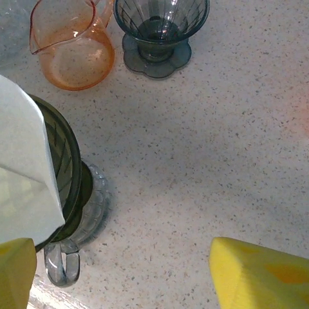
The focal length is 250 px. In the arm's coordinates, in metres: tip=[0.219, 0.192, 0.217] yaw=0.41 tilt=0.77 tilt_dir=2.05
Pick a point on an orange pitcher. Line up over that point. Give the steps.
Orange pitcher: pixel (75, 54)
Spot straight below the gripper: (133, 241)
Error right in the picture ≈ -0.077 m
Error up in the picture ≈ 0.258 m
Picture right, in the arm's axes = (cos(yaw), sin(yaw)) = (cos(0.41), sin(0.41)) = (0.917, 0.399)
Picture up, in the arm's axes = (-sin(yaw), cos(yaw)) = (-0.399, 0.917)
Move = error right × picture right + error up × picture up = -0.077 × (0.917, 0.399) + 0.258 × (-0.399, 0.917) = (-0.174, 0.206) m
Target = tip + move = (0.219, 0.192) + (-0.174, 0.206) = (0.045, 0.398) m
Length of the move = √((-0.174)² + 0.206²) = 0.270 m
Already lined up (within 0.02 m)? 0.270 ≥ 0.02, so no
